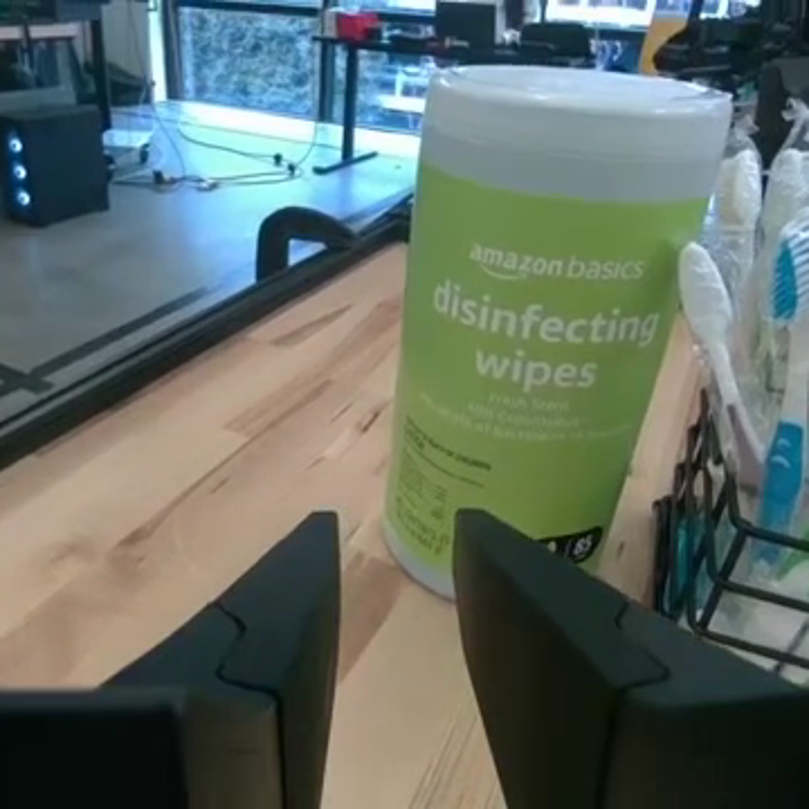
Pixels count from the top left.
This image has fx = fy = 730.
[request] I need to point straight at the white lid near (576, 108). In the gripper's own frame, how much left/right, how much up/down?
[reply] right by 62 millimetres, up by 67 millimetres
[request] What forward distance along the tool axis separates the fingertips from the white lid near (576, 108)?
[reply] 143 millimetres
